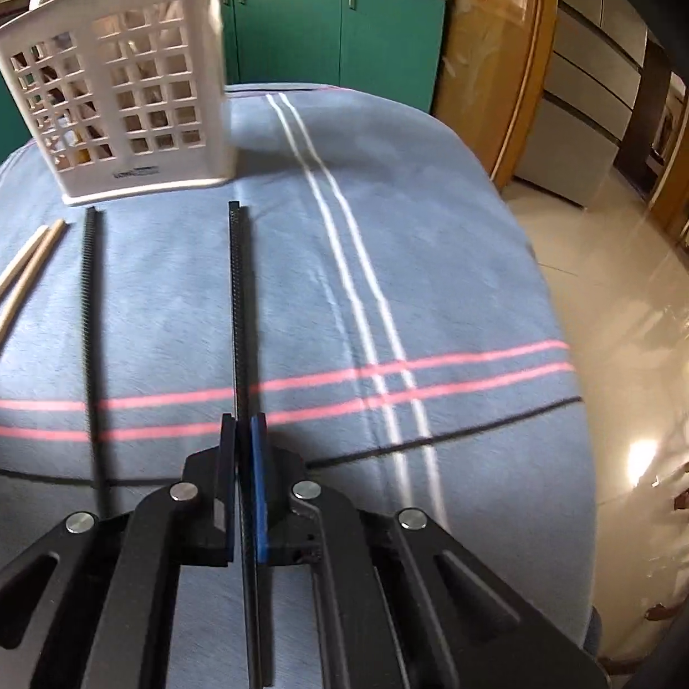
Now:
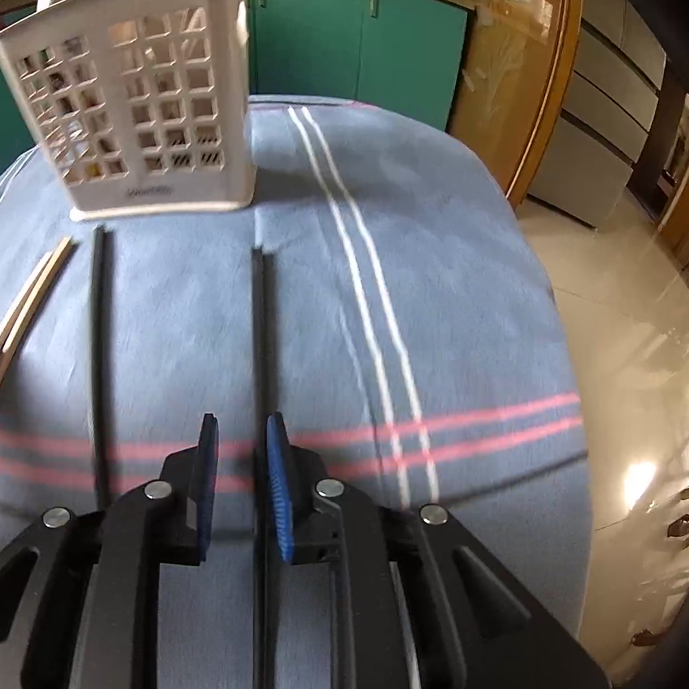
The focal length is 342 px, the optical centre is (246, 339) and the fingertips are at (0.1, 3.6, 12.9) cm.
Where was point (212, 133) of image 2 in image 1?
[192, 114]
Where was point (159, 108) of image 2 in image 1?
[142, 93]
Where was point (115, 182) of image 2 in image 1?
[104, 165]
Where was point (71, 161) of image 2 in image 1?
[61, 149]
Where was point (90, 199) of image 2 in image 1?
[80, 183]
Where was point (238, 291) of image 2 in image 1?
[220, 254]
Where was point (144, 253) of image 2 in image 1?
[132, 228]
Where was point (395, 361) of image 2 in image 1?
[375, 308]
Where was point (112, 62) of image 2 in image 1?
[98, 54]
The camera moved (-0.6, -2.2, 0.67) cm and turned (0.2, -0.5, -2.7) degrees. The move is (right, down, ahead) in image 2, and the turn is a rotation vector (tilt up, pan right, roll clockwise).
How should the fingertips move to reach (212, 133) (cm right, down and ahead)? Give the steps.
Match in image 1: (192, 114)
Lens distortion: too large to triangulate
Depth by eye ≈ 16.8 cm
Right of the camera ≈ -1.9 cm
Down from the camera ≈ -11.7 cm
From the fingertips = (right, down, depth) − fingertips = (-1.9, -11.7, 16.8) − (0.1, 3.6, 12.9) = (-2.0, -15.3, 3.9) cm
Would the fingertips close on that exact spot? no
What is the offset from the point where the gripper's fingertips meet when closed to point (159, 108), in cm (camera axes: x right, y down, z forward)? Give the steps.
Match in image 1: (142, 93)
Lens distortion: too large to triangulate
Depth by eye ≈ 15.2 cm
Right of the camera ≈ -4.8 cm
Down from the camera ≈ -12.7 cm
From the fingertips = (right, down, depth) − fingertips = (-4.8, -12.7, 15.2) − (0.1, 3.6, 12.9) = (-4.9, -16.3, 2.3) cm
Would the fingertips close on that exact spot? no
